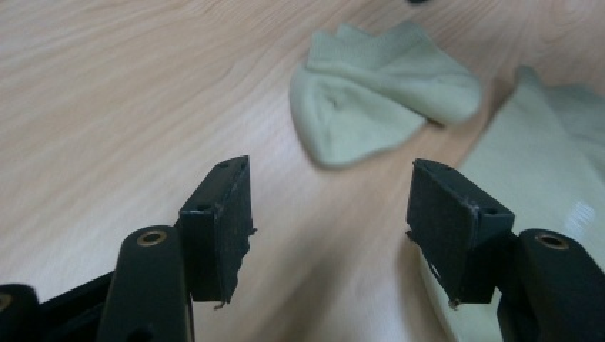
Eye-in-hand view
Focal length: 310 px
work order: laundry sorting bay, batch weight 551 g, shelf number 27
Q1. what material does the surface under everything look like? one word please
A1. wood

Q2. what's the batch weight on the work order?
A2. the batch weight is 551 g.

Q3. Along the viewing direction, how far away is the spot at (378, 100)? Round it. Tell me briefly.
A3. 0.18 m or so.

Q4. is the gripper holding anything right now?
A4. no, its jaws are open and there's nothing between them.

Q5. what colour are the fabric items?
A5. pale green

